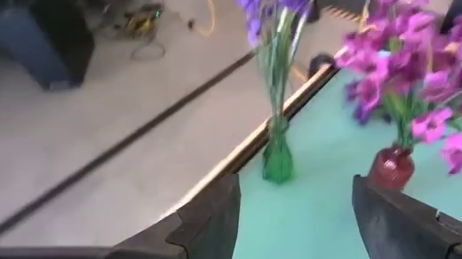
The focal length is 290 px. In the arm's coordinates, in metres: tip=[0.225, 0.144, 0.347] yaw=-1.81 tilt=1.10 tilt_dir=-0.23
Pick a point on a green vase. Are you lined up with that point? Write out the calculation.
Green vase: at (277, 156)
Where the gripper would land if it went straight down: below the picture
Gap right in the picture ≈ -0.009 m
Gap up in the picture ≈ 0.244 m
Picture right, in the arm's axes = (cos(yaw), sin(yaw)) = (cos(-1.81), sin(-1.81)) = (-0.237, -0.972)
Picture up, in the arm's axes = (-sin(yaw), cos(yaw)) = (0.972, -0.237)
Move = gap right × picture right + gap up × picture up = -0.009 × (-0.237, -0.972) + 0.244 × (0.972, -0.237) = (0.239, -0.049) m
Goal = tip + move = (0.225, 0.144) + (0.239, -0.049) = (0.464, 0.095) m
Distance to move = √(0.239² + (-0.049)²) = 0.244 m
Lined up (within 0.02 m)? 0.244 ≥ 0.02, so no
